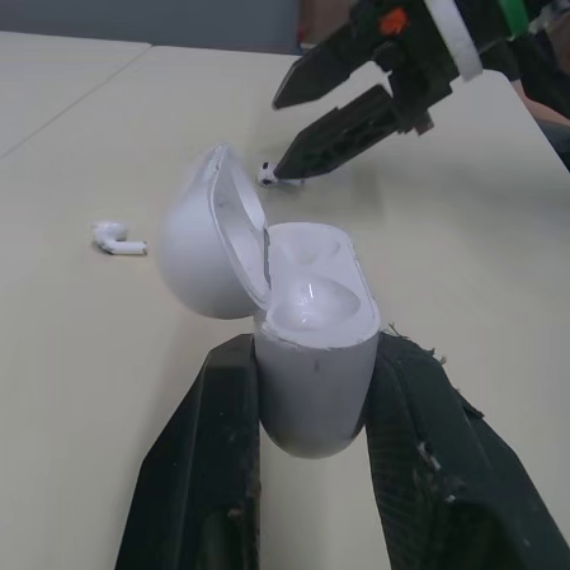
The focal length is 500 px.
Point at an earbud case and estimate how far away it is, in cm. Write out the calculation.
Location: (292, 276)
Edge pixels: (194, 168), (362, 414)
Apparent size = √((362 − 194)² + (414 − 168)²) = 298 px
Real size ≈ 5.3 cm
Distance from the camera = focal length × real size ÷ apparent size = 500 × 5.3 ÷ 298 = 8.9 cm
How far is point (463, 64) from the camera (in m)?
0.215
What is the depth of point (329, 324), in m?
0.077
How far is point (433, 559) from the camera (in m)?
0.063
